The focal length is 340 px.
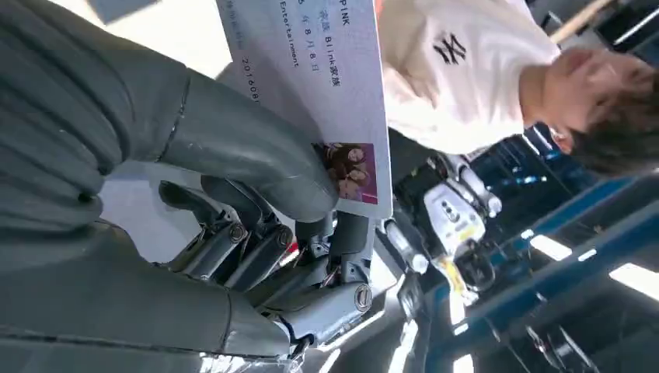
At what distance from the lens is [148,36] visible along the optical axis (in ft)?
1.528

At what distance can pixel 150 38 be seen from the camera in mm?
470
